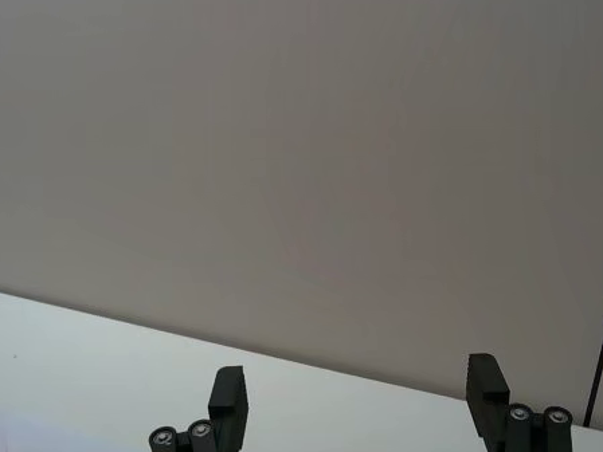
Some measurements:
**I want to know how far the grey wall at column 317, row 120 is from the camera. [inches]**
Approximately 16.4 in

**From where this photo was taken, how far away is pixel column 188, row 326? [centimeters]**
Approximately 54.3 cm

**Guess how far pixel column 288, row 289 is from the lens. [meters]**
Approximately 0.481 m

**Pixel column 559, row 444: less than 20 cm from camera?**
Yes

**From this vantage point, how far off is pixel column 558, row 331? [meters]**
Approximately 0.394 m

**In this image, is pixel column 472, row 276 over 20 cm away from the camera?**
Yes

